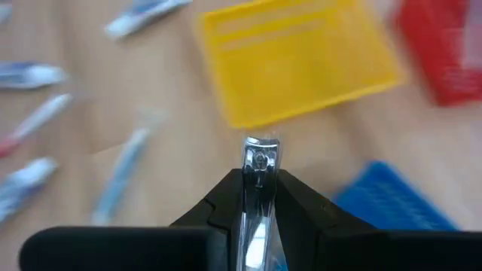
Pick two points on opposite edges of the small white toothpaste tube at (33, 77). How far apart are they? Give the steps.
Actual size ~ 2.6 cm
Endpoints: (33, 62), (33, 88)
Size in pixels = 88 - 62 = 26 px
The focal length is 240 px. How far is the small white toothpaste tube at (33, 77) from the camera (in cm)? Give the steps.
Depth = focal length * actual size / size in pixels = 240 * 2.6 / 26 = 24.0 cm
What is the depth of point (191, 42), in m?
0.276
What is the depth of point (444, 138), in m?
0.255
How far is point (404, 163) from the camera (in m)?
0.247
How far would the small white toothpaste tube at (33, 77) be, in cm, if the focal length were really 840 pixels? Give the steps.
Depth = focal length * actual size / size in pixels = 840 * 2.6 / 26 = 84.0 cm
